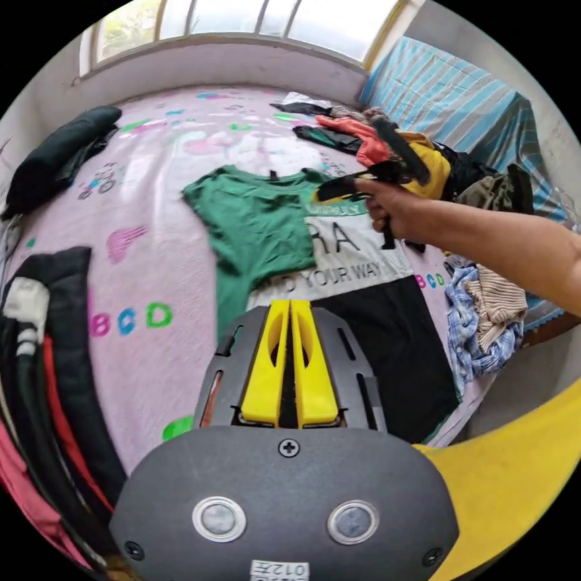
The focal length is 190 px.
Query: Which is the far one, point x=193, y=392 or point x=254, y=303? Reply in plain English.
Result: Point x=254, y=303 is further.
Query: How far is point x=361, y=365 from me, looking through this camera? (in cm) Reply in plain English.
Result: It's about 7.7 centimeters away.
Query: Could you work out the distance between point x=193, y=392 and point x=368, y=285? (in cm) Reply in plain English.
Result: 37.0 centimeters or so.
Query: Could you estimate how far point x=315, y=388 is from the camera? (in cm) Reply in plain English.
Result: 6.8 centimeters or so.
